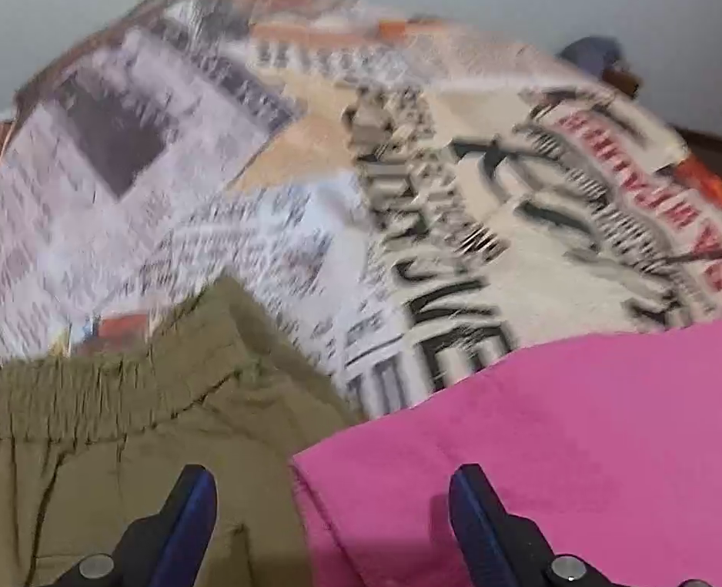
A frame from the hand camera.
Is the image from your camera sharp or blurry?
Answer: It is rather blurry, with the printed lettering smeared.
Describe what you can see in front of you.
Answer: My two dark gripper fingers are over an olive-green garment with an elasticated waistband and a bright pink cloth, both lying on a fabric covered in newspaper-style print.
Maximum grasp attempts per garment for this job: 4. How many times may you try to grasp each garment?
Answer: I may try up to 4 times per garment.
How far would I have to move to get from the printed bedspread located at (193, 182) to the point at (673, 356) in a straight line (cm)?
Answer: approximately 30.4 centimetres
